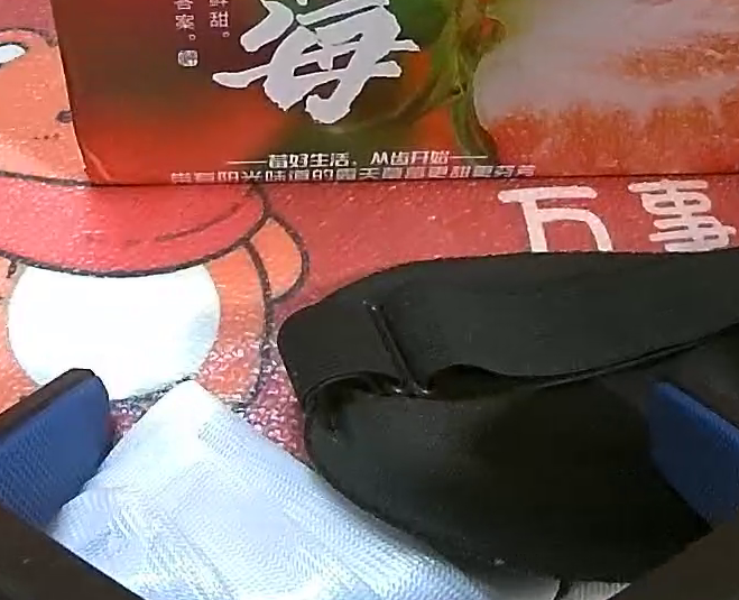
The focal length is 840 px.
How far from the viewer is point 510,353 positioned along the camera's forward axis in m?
0.146

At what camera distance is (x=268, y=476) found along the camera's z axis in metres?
0.143

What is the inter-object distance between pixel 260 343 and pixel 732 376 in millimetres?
94

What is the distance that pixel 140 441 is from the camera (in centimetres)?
14.5

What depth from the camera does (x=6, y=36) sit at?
22.3 centimetres

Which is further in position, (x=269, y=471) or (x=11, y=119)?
(x=11, y=119)

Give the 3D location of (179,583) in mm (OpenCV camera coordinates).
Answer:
(-30, 46, 125)

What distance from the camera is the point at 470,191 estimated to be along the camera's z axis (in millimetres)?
198

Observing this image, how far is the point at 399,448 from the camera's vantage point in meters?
0.140

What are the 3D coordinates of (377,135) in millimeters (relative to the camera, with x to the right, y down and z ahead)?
(2, -37, 184)

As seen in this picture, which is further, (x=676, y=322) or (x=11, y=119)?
(x=11, y=119)

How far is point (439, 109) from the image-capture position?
7.06 inches

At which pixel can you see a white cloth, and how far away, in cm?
(213, 505), 13.7 cm

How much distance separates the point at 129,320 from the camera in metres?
0.169

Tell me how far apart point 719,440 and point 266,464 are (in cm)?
7.6

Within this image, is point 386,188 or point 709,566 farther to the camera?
point 386,188

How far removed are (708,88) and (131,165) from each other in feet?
0.445

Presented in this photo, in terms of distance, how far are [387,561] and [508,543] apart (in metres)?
0.020
